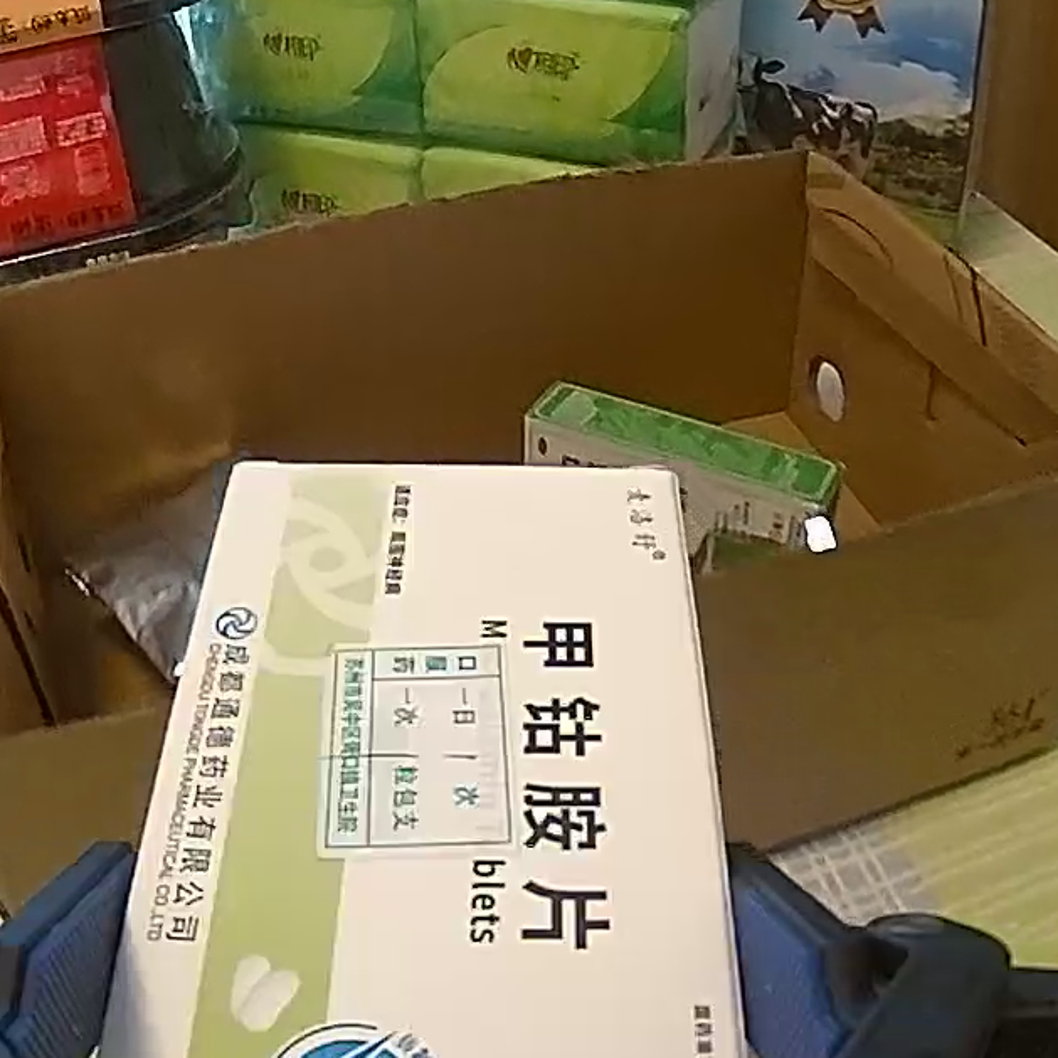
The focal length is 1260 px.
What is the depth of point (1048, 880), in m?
0.356
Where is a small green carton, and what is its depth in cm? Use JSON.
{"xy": [747, 488], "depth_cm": 42.1}
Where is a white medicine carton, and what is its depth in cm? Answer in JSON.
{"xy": [429, 920], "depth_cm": 13.4}
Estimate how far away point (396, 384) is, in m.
0.479
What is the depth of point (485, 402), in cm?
49.7
